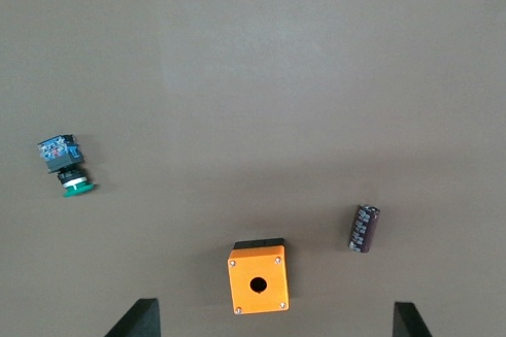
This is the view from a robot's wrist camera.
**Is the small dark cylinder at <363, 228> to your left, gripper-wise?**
no

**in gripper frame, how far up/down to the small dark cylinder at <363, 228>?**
It's 0.069 m down.

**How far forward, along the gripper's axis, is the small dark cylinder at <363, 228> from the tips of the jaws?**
I'd say 0.375 m.

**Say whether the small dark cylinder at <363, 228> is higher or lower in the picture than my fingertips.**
The small dark cylinder at <363, 228> is higher in the picture.

